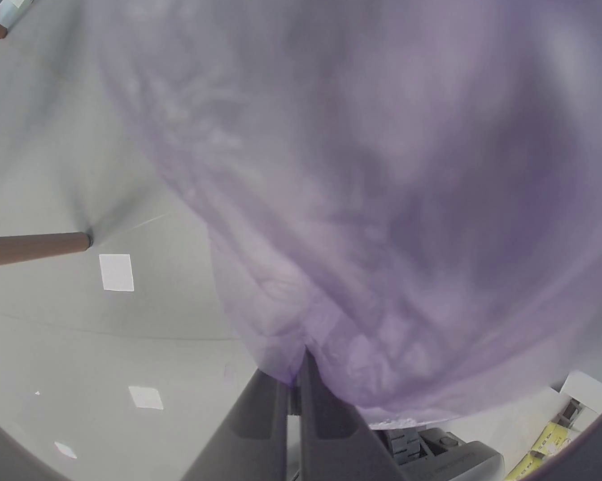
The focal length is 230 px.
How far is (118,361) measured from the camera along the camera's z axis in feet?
0.86

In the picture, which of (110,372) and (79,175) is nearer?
(79,175)

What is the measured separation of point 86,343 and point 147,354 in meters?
0.11

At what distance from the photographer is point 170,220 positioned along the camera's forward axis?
23.8cm

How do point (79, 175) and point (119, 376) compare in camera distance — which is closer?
point (79, 175)

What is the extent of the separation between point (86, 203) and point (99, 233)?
0.04m

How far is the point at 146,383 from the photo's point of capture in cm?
27.5

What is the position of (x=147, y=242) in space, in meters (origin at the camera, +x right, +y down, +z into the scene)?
(-0.180, 0.004, 0.240)

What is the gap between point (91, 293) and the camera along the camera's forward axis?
0.789 ft

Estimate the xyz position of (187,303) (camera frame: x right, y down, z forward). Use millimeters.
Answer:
(-137, 78, 261)

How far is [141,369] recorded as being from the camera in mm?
270

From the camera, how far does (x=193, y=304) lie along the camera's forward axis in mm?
261

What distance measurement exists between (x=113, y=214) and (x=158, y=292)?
11.2 centimetres

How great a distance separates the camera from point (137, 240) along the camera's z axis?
0.782ft

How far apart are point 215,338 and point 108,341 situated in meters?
0.17

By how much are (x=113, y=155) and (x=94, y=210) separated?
0.244ft

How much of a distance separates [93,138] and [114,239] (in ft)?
0.43

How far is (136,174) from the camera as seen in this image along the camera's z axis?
0.22 m

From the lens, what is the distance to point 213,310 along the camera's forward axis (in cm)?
26.5

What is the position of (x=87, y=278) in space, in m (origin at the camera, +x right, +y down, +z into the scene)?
(-0.283, 0.055, 0.237)
